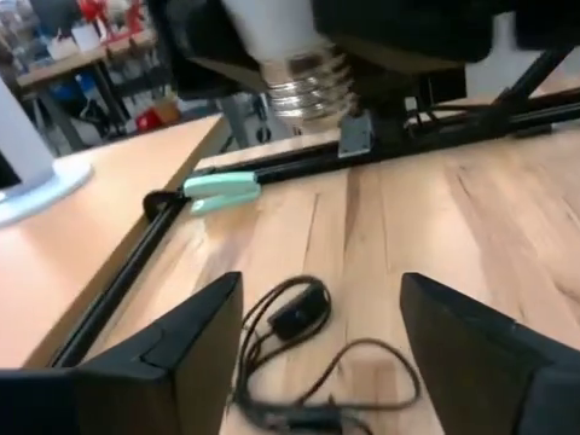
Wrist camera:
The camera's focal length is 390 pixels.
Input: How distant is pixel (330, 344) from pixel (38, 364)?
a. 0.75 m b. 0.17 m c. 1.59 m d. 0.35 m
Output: d. 0.35 m
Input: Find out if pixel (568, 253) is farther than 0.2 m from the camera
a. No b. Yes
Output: b. Yes
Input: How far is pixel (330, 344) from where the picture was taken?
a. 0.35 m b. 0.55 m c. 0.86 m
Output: a. 0.35 m
